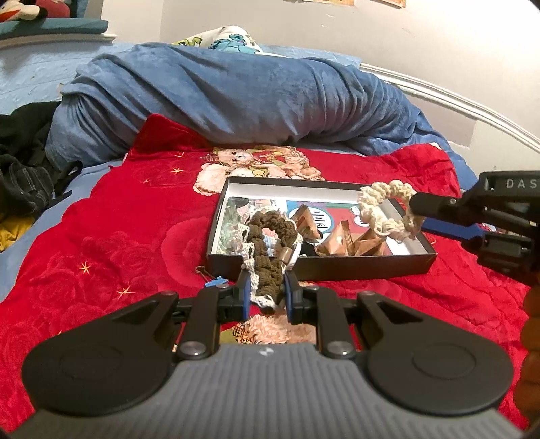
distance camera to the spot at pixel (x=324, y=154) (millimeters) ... 731
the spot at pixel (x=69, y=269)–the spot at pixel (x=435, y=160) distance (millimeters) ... 907
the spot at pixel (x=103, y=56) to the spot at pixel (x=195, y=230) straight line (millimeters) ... 618
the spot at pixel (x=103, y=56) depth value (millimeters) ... 504
